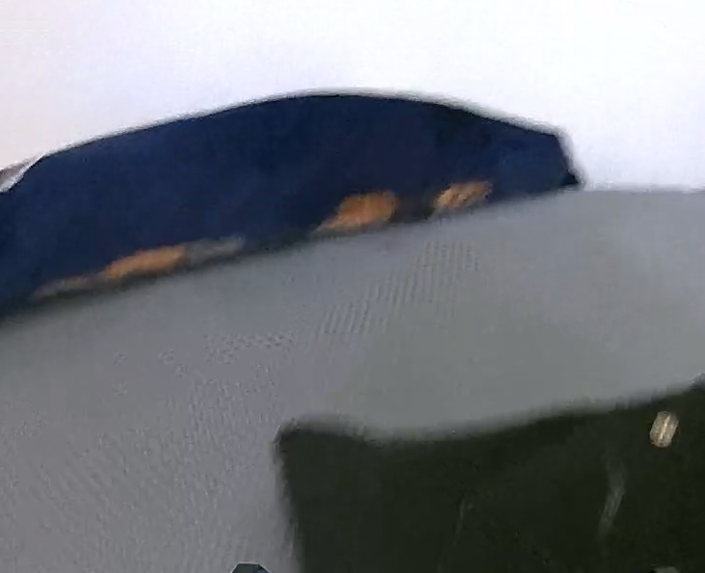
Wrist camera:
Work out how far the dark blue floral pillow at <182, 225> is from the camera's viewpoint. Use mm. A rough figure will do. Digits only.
454
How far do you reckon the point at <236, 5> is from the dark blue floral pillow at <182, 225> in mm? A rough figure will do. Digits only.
216
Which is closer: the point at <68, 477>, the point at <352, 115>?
point at <68, 477>
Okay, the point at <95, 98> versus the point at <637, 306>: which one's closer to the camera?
point at <637, 306>
